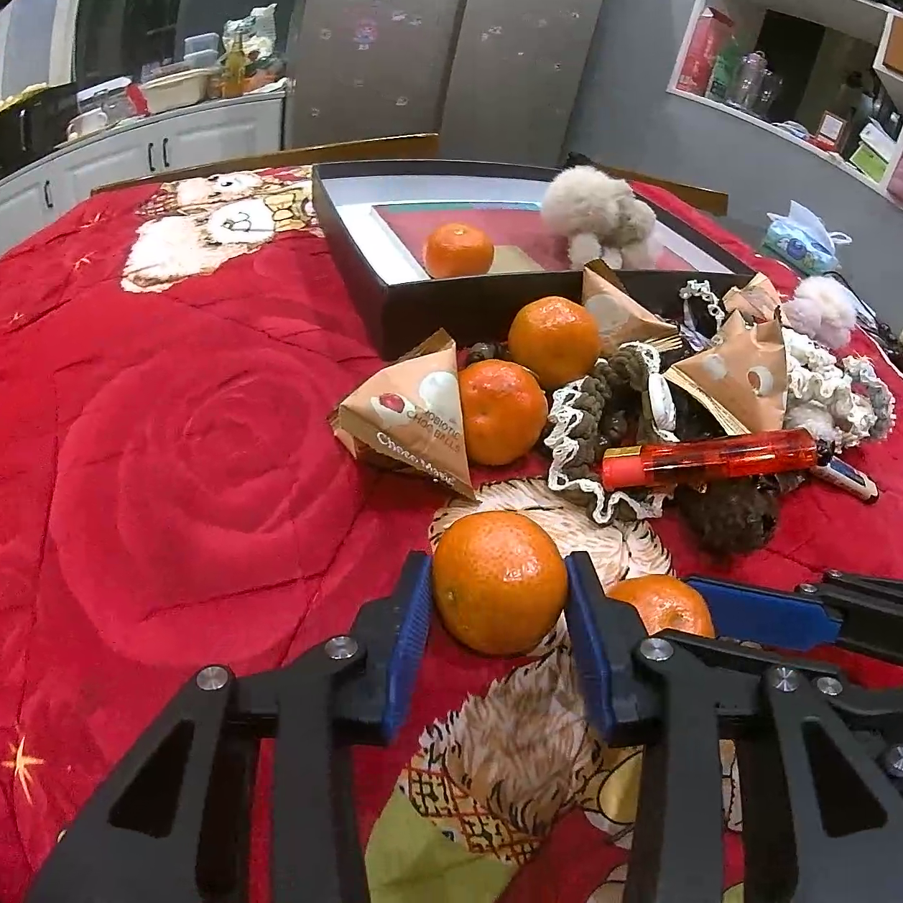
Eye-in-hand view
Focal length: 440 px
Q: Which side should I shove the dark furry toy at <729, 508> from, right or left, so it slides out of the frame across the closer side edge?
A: Left
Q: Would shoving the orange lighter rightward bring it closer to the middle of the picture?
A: No
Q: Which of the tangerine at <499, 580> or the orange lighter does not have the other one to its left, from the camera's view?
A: The tangerine
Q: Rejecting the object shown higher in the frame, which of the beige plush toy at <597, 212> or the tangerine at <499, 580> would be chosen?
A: The tangerine
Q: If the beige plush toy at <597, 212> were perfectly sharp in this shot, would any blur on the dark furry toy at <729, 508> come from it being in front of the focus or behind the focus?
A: In front of the focus
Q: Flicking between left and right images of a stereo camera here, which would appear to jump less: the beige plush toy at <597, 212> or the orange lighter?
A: The beige plush toy
